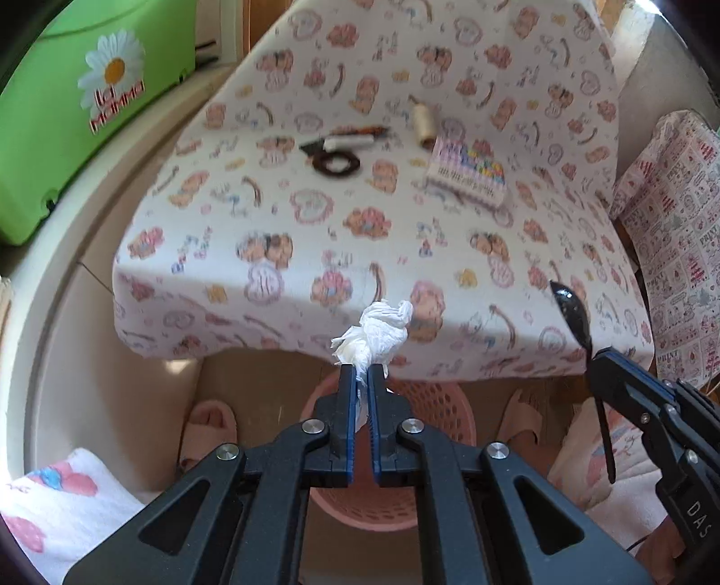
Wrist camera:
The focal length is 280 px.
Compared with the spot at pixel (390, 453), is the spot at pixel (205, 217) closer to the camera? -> No
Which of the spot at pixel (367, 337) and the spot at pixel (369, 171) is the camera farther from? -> The spot at pixel (369, 171)
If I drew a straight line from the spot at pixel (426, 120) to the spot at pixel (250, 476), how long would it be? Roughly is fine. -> 316 mm
